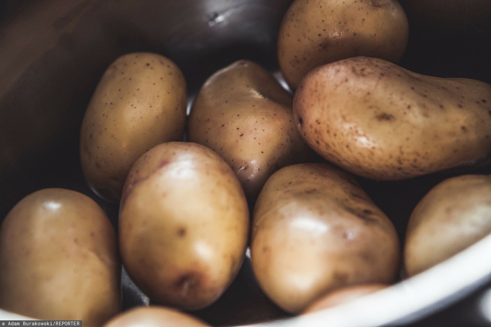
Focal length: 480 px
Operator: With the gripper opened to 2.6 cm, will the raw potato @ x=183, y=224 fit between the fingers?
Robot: no
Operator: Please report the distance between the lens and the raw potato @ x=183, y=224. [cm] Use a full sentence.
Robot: The z-distance from the camera to the raw potato @ x=183, y=224 is 20.2 cm.
